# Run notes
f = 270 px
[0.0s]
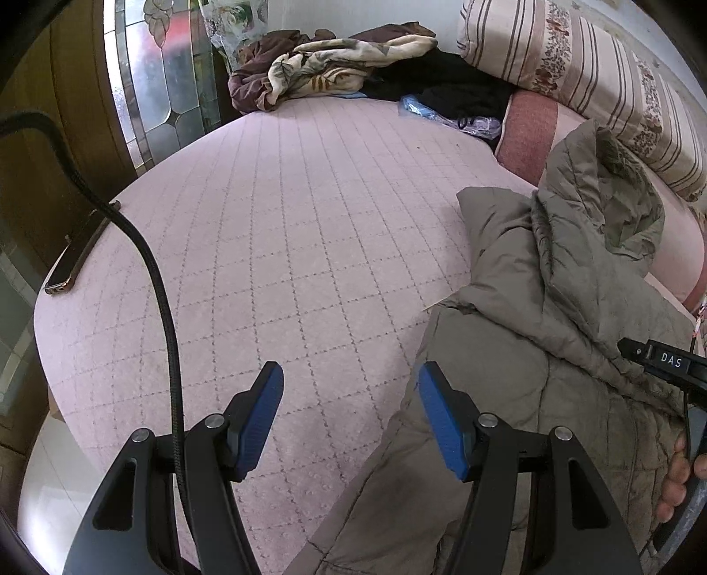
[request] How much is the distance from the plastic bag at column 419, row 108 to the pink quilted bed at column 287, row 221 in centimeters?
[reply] 45.8 cm
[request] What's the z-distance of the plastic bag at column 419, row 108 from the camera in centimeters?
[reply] 48.5 cm
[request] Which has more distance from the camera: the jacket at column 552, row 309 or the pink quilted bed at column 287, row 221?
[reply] The pink quilted bed
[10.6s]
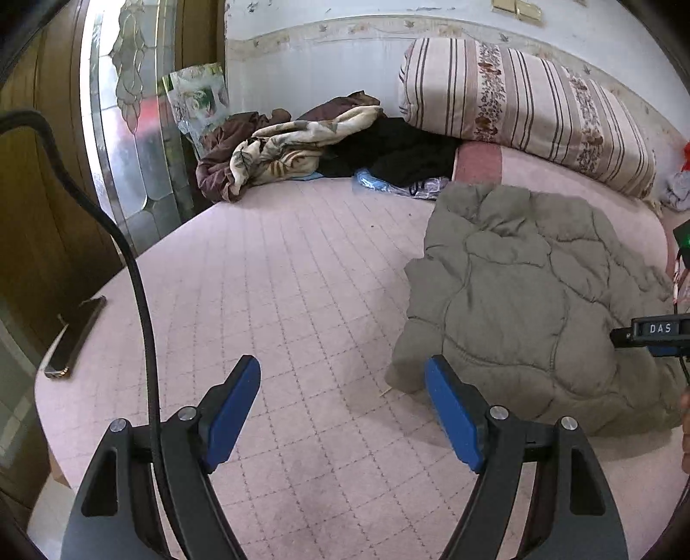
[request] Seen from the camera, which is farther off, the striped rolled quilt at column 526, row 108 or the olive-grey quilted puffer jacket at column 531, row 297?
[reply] The striped rolled quilt
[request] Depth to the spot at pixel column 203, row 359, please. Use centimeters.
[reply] 24.2 cm
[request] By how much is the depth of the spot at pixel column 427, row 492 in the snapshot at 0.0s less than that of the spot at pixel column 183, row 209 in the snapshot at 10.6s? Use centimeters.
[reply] 71.4 cm
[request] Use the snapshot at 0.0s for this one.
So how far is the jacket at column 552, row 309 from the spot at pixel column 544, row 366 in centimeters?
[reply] 4.3 cm
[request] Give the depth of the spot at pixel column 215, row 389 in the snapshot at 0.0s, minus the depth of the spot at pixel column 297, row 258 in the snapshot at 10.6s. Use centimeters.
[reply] -23.4 cm
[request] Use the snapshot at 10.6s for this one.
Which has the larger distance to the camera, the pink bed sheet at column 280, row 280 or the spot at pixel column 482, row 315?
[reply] The pink bed sheet at column 280, row 280
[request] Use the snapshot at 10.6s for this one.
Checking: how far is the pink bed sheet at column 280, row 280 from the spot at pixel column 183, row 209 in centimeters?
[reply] 74.4 cm
